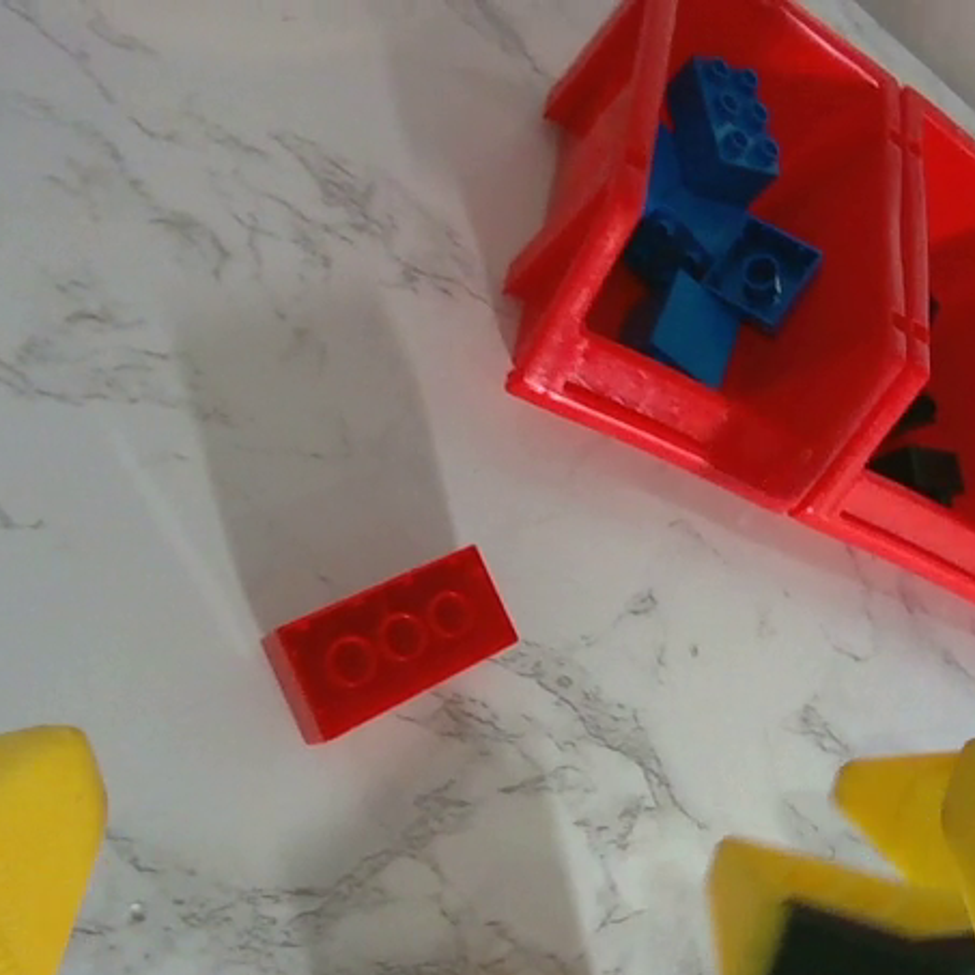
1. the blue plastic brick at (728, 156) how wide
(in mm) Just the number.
34
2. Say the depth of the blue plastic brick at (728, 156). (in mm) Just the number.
309
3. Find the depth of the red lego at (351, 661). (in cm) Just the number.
22.2
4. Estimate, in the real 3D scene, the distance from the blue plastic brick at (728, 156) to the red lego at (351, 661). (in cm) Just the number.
22.7
